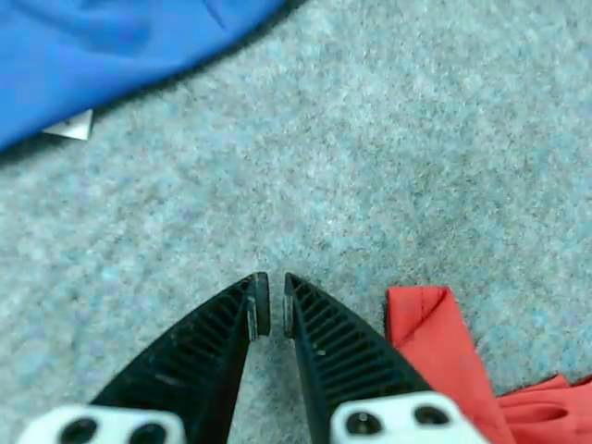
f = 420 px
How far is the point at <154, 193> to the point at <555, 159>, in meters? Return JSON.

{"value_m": 0.148}

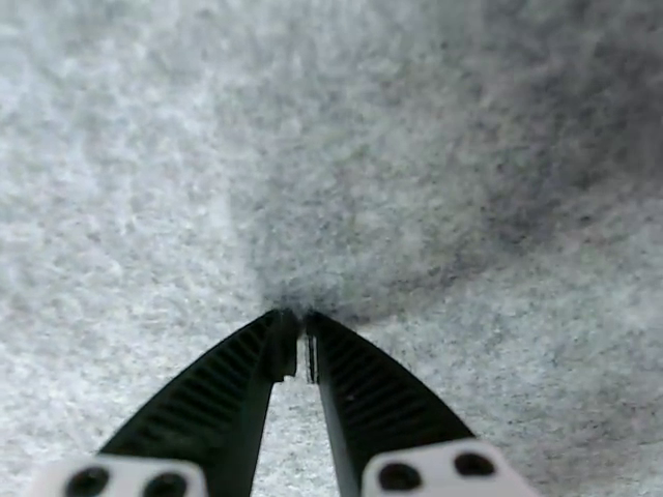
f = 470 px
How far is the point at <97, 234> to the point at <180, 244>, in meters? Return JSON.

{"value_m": 0.023}

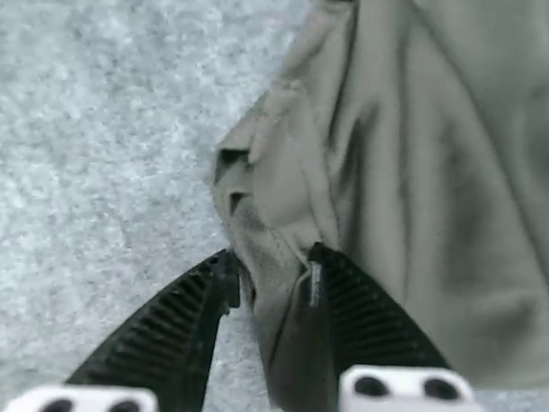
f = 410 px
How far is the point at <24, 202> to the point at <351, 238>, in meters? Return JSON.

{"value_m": 0.092}

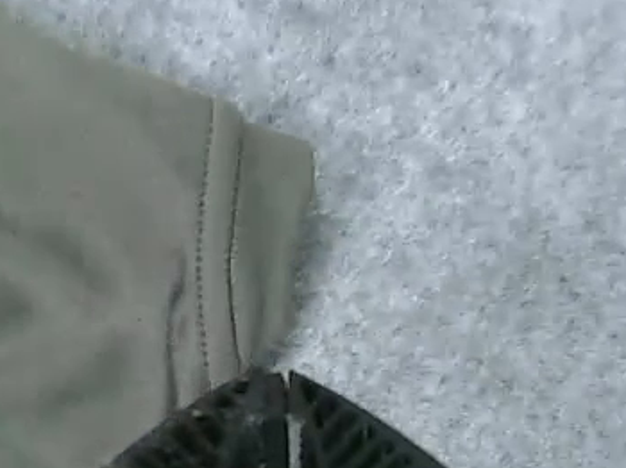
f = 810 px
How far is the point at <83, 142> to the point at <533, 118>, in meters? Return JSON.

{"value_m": 0.120}

